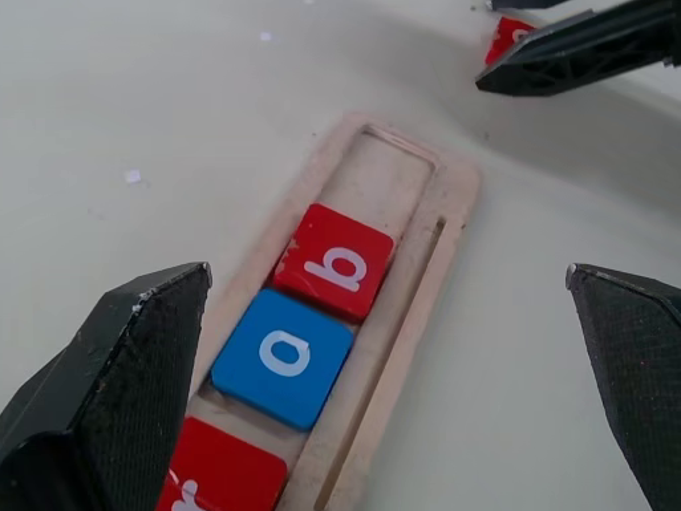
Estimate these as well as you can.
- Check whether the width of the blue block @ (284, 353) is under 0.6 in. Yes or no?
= no
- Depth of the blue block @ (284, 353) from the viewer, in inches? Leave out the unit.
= 5.8
